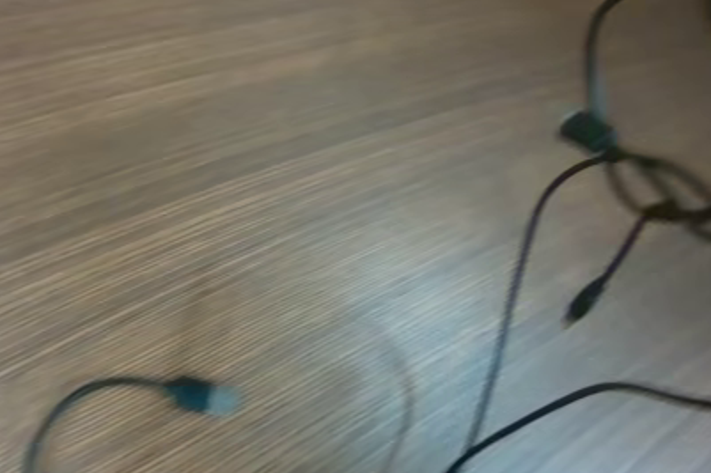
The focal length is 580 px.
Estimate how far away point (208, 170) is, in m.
0.32
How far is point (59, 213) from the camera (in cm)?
27.9
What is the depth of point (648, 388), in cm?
40.7
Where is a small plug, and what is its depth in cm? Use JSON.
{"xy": [203, 397], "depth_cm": 28.1}
